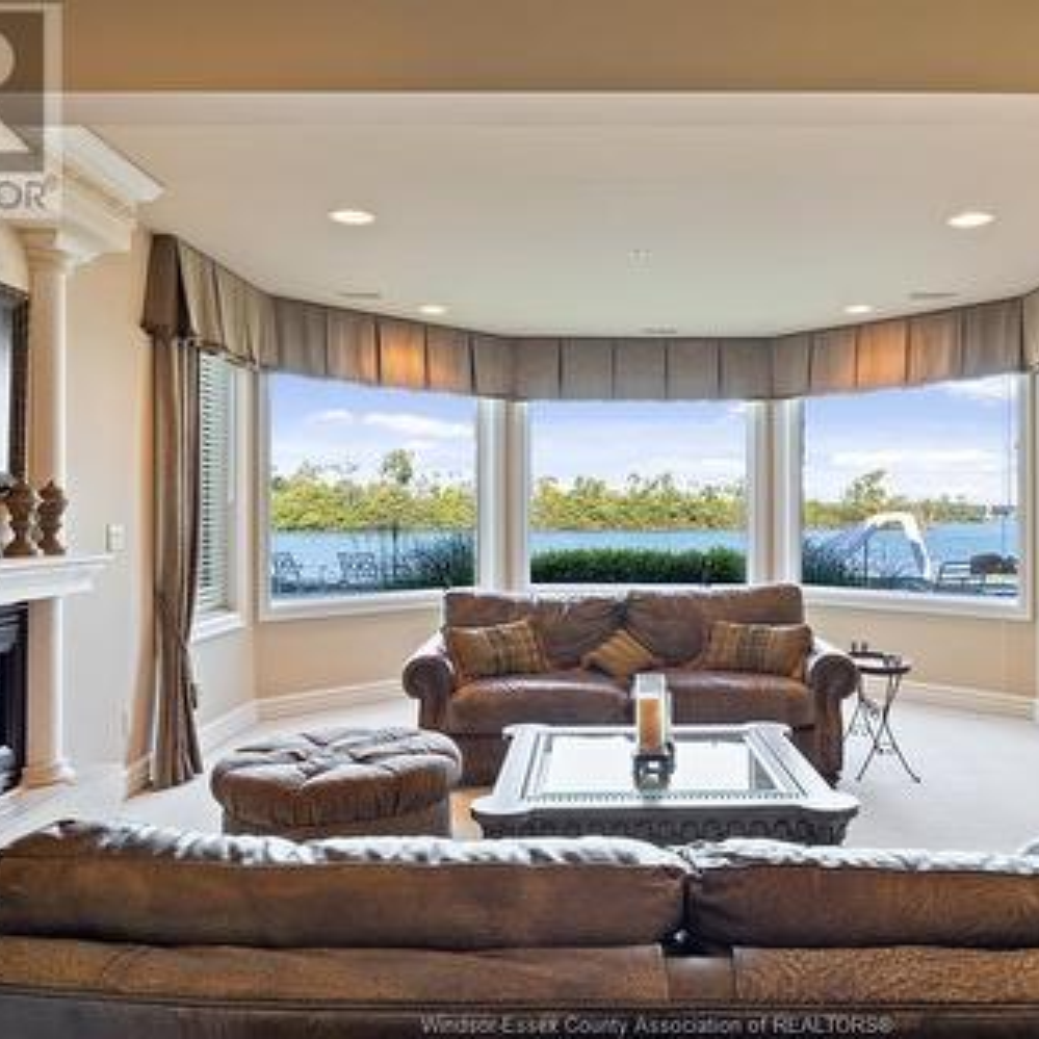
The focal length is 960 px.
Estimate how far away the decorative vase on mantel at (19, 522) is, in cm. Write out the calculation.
Opposite edges: (19, 477), (19, 558)
Real size ~ 31.1 cm
Size in the image = 558 - 477 = 81 px
Distance from the camera = focal length * real size / size in the image = 960 * 31.1 / 81 = 368.6 cm
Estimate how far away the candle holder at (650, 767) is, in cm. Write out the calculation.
Opposite edges: (664, 744), (664, 790)
Real size ~ 16.2 cm
Size in the image = 790 - 744 = 46 px
Distance from the camera = focal length * real size / size in the image = 960 * 16.2 / 46 = 338.1 cm
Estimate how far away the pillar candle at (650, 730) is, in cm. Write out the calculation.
Opposite edges: (652, 695), (652, 757)
Real size ~ 22.8 cm
Size in the image = 757 - 695 = 62 px
Distance from the camera = focal length * real size / size in the image = 960 * 22.8 / 62 = 353.0 cm
